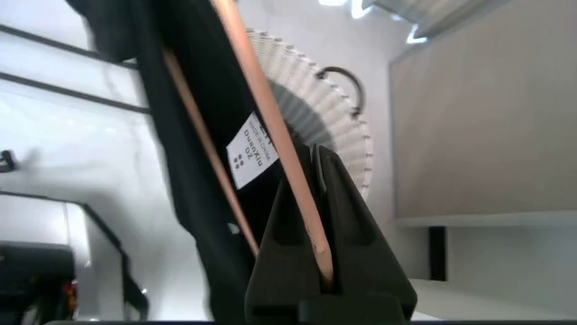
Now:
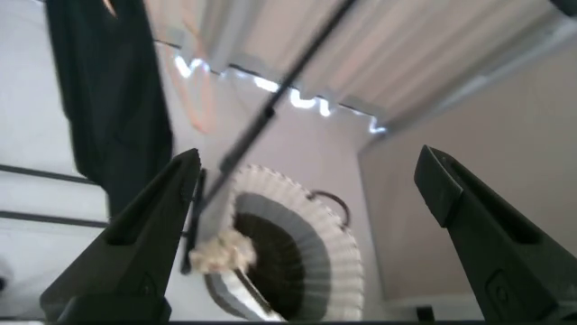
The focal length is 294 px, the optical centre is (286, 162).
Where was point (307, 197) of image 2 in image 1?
[317, 75]
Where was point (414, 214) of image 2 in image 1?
[443, 130]
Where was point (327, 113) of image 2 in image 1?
[360, 14]
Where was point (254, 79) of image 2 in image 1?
out of view
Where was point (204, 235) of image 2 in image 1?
hidden
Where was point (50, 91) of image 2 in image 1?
out of view
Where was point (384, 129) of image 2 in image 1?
[425, 39]
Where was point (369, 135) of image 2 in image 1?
[406, 46]
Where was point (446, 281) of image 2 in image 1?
[467, 201]
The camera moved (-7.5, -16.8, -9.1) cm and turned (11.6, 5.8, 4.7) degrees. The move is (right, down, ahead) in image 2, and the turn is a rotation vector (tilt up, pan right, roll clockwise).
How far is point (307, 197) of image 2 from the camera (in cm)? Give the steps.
Same point in image 1: (317, 75)
Lens distortion: small
Without the rotation = (317, 75) rotated by (-11.6, -5.8, -4.7) degrees = (282, 136)
Parallax in y = 136 - 197 = -61 px
Pixels from centre = 136 - 162 = -26 px
Depth = (focal length * move down - pixels from centre * move ahead) / parallax = (294 * (-16.8) - (-26) * (-9.1)) / (-61) = (-4939.2 - 236.6) / (-61) = -5175.8 / (-61) = 84.8 cm
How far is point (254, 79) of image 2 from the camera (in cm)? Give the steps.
Same point in image 1: out of view, so can't triangulate
Depth ≈ 151.2 cm
